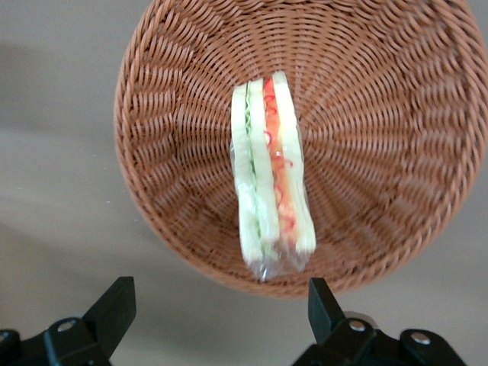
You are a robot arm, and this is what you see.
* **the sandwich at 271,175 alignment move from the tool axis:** right by 30 millimeters; up by 53 millimeters
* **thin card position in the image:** not found
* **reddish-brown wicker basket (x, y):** 161,198
